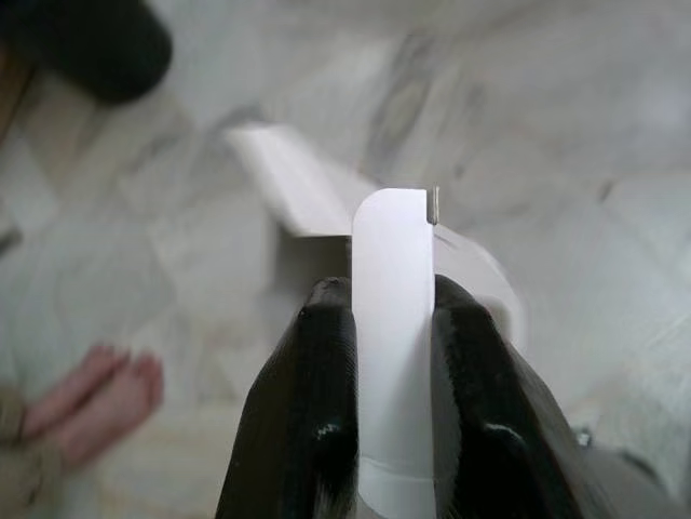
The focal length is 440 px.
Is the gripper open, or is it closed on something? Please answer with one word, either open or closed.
Closed

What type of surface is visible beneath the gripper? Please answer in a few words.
A pale, marble-patterned floor.

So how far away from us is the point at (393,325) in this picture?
8.2 cm.

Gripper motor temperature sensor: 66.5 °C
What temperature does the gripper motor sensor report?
The gripper motor sensor reports a temperature of 66.5 °C.

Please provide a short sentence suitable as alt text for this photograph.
A black gripper holds a flat white object above a marble-patterned floor, with a person's bare feet visible nearby.

